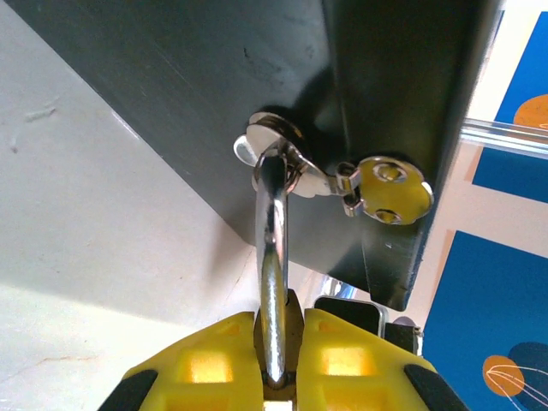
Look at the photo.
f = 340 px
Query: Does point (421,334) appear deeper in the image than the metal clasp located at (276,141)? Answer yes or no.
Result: yes
